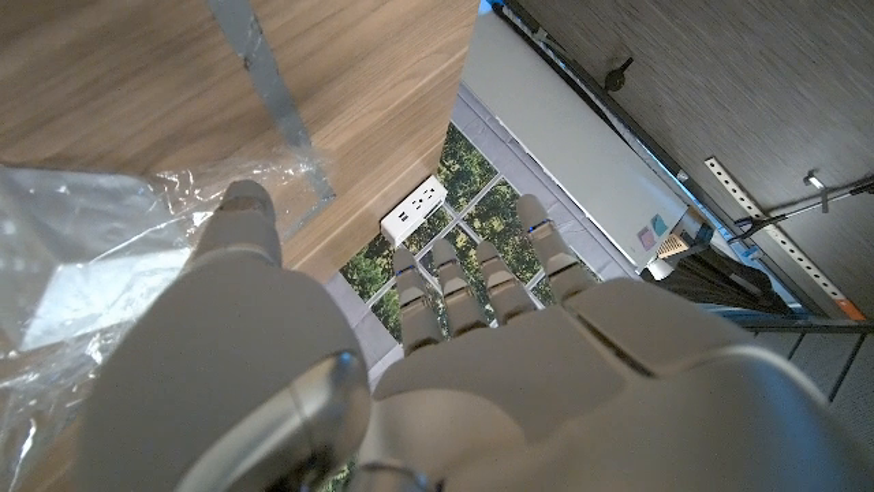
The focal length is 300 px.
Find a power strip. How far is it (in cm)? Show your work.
Pixel: (399, 224)
Opposite edges: (385, 237), (441, 185)
Size in the image = √((441 − 385)² + (237 − 185)²) = 76 px
Physical size ≈ 14.3 cm
Depth = focal length × physical size ÷ size in the image = 300 × 14.3 ÷ 76 = 56.4 cm
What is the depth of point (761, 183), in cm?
124.3
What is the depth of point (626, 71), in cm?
133.8
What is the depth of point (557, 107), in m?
1.559
